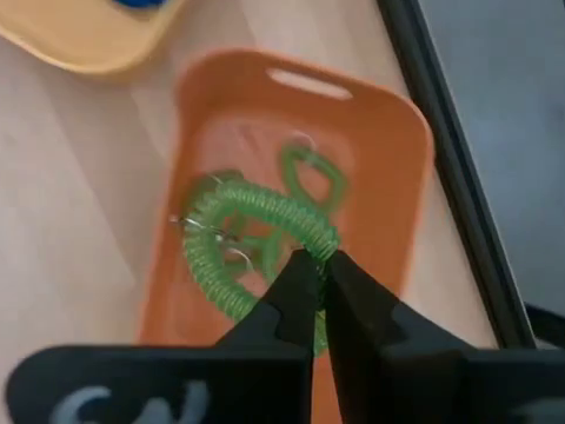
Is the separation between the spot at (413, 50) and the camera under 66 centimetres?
yes
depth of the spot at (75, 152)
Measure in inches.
9.9 inches
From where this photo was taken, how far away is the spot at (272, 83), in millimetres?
226 millimetres
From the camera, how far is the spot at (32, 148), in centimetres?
24.6 centimetres
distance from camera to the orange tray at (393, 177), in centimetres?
25.2 centimetres
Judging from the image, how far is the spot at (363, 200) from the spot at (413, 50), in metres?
0.116 metres
